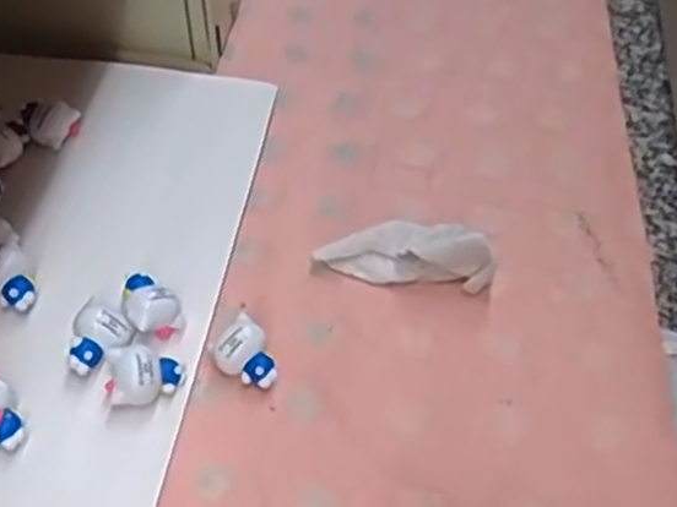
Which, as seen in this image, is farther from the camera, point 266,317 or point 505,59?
point 505,59

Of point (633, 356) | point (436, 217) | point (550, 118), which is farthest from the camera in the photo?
point (550, 118)

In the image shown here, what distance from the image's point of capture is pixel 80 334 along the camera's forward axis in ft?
1.291

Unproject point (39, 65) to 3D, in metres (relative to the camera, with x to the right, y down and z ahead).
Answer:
(-0.182, -0.114, 0.537)

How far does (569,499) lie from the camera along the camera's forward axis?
37.7cm

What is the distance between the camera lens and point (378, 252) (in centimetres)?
45.4

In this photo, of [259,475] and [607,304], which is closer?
[259,475]

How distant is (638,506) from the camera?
1.229 ft

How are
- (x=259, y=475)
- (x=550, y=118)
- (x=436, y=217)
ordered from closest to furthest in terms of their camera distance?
(x=259, y=475) → (x=436, y=217) → (x=550, y=118)

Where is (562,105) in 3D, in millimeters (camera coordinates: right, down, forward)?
(139, -92, 554)

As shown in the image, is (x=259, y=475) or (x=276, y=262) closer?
(x=259, y=475)

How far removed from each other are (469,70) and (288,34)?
0.124 metres

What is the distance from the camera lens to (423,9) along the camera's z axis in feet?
2.004

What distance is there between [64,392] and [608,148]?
33.6cm

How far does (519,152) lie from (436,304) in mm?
126

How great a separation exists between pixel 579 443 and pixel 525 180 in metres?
0.166

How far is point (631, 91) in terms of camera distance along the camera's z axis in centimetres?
56.2

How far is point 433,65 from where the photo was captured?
0.574m

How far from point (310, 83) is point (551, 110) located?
0.150m

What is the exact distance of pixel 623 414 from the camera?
1.328ft

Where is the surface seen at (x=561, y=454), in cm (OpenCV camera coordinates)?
(9.7, 8.8, 38.9)

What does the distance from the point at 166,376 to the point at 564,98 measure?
31.6 centimetres

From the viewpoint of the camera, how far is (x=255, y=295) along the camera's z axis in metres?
0.450
